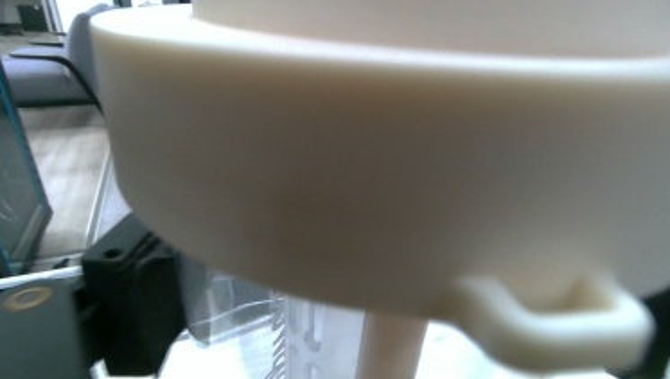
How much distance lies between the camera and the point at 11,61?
8.603ft

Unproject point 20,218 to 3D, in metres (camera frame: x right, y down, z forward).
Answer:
(-1.164, 0.106, 1.396)

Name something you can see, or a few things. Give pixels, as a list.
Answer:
- thin stem (387, 365)

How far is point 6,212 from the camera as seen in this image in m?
1.285

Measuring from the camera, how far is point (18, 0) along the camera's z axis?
11.509ft

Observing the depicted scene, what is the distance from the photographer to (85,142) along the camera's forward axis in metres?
2.597

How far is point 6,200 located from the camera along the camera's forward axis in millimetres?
1294

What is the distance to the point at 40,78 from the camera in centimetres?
261.4

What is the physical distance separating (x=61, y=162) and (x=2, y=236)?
1.245 metres

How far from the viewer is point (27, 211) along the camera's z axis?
1.463 meters

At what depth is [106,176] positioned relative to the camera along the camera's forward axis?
2.197m

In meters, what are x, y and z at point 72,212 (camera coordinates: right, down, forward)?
(-1.285, 0.114, 1.859)
